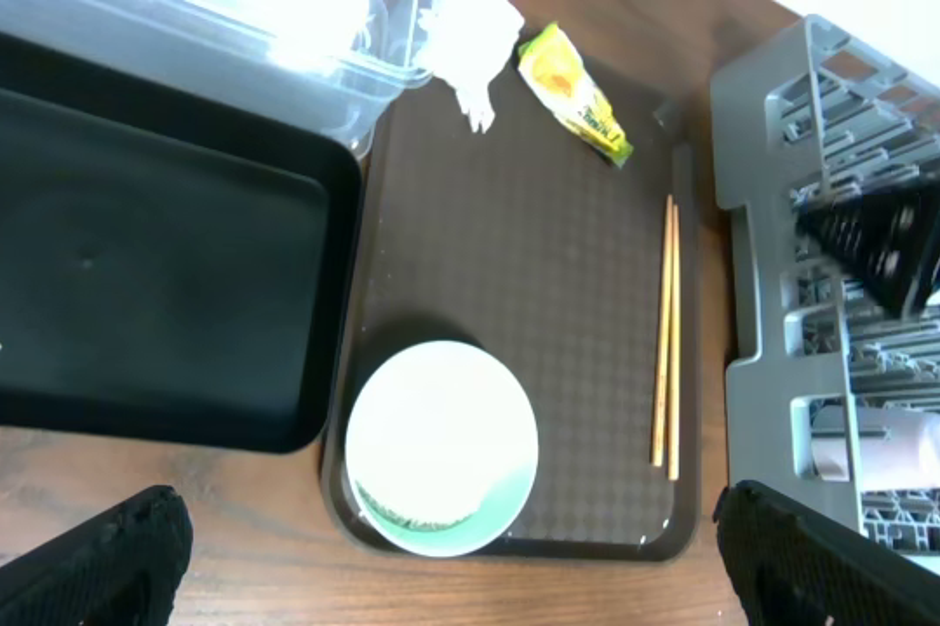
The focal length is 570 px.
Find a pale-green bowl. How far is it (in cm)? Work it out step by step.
Position in the image: (437, 442)
Edge pixels: (441, 341), (441, 557)
Size in pixels = 557 - 341 = 216 px
True size ≈ 12.2 cm
Distance from the camera = focal length * true size / size in pixels = 570 * 12.2 / 216 = 32.2 cm
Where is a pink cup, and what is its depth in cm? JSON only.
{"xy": [895, 447], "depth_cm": 43.9}
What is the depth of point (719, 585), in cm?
45.1
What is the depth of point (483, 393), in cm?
35.8
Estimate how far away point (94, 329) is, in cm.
29.8
